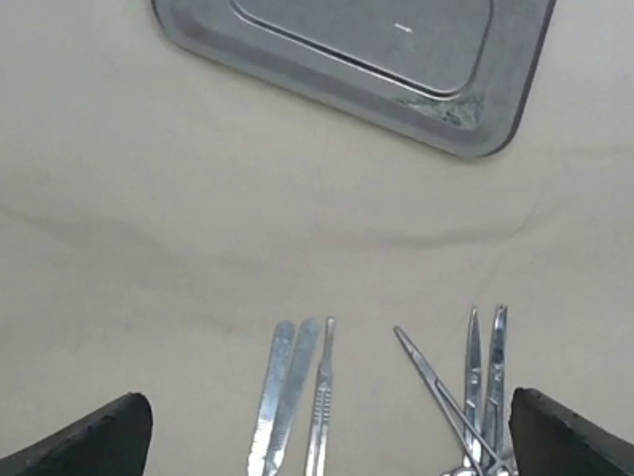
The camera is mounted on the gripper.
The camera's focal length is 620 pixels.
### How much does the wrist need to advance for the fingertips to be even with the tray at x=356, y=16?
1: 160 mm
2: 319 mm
2

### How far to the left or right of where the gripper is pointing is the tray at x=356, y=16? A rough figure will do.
4 mm right

